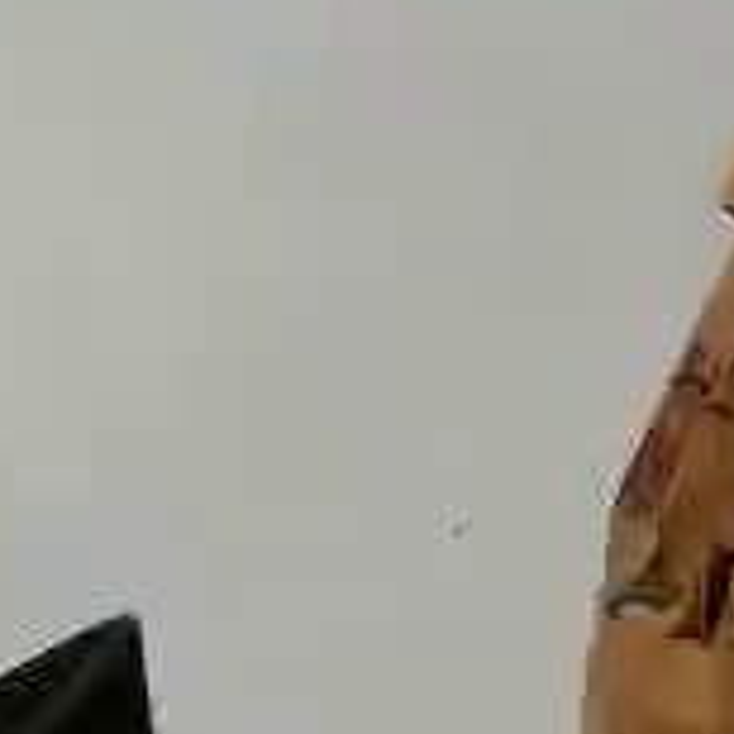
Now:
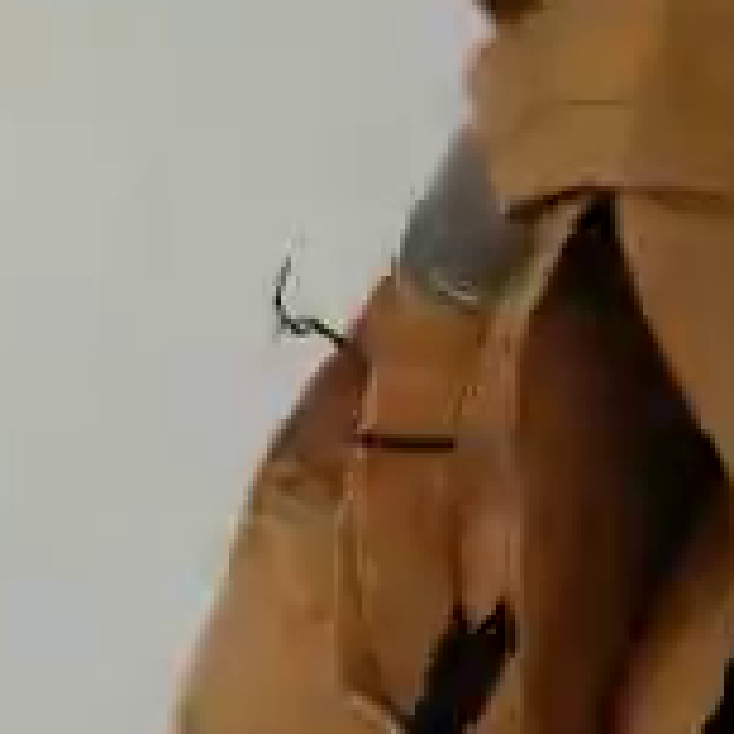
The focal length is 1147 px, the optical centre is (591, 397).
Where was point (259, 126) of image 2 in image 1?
[469, 228]
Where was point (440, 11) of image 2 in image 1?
[605, 155]
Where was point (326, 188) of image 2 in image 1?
[514, 274]
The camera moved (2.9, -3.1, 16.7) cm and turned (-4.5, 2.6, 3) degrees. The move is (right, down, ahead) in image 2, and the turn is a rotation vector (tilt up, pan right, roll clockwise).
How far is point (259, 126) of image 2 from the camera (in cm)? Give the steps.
In image 1: (469, 228)
Lens distortion: small
Corrected for the turn = (469, 228) rotated by (4.5, -2.6, -3) degrees = (403, 142)
Shift in x = 403 − 259 = 144 px
Pixels from centre = 403 − 591 = -188 px
Depth = (focal length × move right − pixels from centre × move ahead) / shift = (1147 × 2.9 − (-188) × 16.7) / 144 = (3326.3 − (-3139.6)) / 144 = 6465.9 / 144 = 44.9 cm
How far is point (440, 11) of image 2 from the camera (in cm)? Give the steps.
In image 1: (605, 155)
Lens distortion: small
Corrected for the turn = (605, 155) rotated by (4.5, -2.6, -3) degrees = (537, 60)
Shift in x = 537 − 440 = 97 px
Pixels from centre = 537 − 591 = -54 px
Depth = (focal length × move right − pixels from centre × move ahead) / shift = (1147 × 2.9 − (-54) × 16.7) / 97 = (3326.3 − (-901.8)) / 97 = 4228.1 / 97 = 43.6 cm
